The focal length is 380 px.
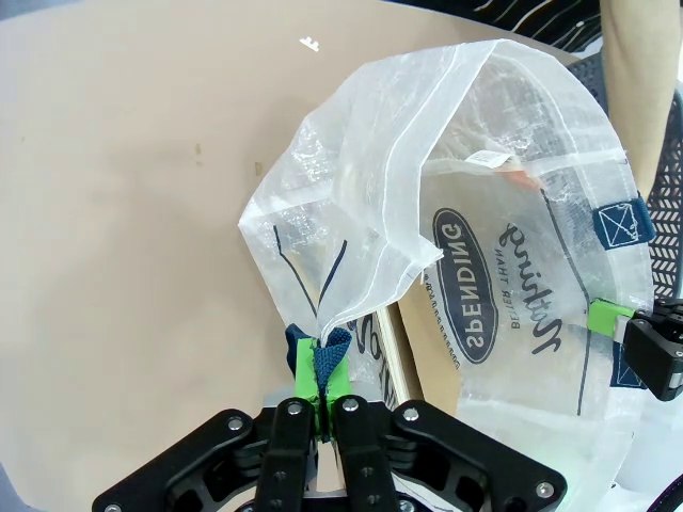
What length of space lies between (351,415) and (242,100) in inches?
12.46

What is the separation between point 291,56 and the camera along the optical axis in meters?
0.33

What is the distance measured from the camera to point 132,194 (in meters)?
0.31

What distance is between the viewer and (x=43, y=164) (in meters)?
0.28

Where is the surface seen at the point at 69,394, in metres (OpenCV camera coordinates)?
(-0.291, 0.125, 0.314)

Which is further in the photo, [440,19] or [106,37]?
[440,19]

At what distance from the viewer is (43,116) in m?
0.27

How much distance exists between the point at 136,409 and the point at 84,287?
134 millimetres

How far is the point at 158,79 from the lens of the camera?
0.30 meters

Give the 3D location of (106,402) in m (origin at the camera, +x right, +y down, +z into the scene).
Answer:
(-0.251, 0.132, 0.328)

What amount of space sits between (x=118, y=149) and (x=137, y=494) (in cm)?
32.6

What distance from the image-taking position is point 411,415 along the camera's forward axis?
4.11 inches

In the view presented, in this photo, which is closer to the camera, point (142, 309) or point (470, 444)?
point (470, 444)

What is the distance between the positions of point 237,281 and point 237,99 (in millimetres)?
172

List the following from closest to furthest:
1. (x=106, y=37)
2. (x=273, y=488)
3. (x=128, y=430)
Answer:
(x=273, y=488) → (x=106, y=37) → (x=128, y=430)

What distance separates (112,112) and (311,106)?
7.57 inches

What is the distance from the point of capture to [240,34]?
0.31 meters

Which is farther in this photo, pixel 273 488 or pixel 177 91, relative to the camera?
pixel 177 91

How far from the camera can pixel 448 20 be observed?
369mm

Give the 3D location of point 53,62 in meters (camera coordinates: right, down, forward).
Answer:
(-0.292, -0.210, 0.257)

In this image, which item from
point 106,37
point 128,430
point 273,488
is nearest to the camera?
point 273,488

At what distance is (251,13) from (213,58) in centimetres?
6.2

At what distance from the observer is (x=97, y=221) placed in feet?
0.99
